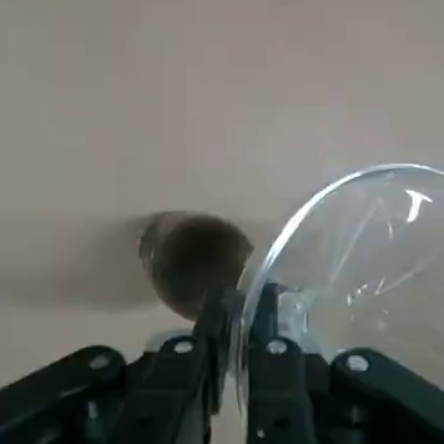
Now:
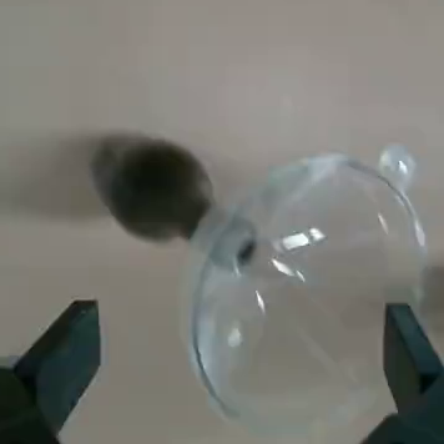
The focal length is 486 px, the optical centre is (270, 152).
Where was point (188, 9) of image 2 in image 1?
[217, 80]
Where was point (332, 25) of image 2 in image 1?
[363, 76]
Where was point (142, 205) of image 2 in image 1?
[188, 286]
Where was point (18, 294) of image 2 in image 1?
hidden
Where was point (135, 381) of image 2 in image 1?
out of view
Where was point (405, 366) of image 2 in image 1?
on the gripper
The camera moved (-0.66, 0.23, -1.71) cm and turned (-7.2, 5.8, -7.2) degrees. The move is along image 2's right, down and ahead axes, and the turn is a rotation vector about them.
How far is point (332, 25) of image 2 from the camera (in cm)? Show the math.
Match in image 1: (363, 76)
Lens distortion: small
Corrected for the turn = (363, 76) rotated by (7.2, -5.8, 7.2) degrees = (327, 23)
Parallax in x = 327 - 332 = -5 px, too small to triangulate
Depth ≈ 61.0 cm
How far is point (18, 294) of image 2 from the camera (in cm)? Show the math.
Match in image 1: hidden, so can't triangulate
Depth ≈ 48.2 cm
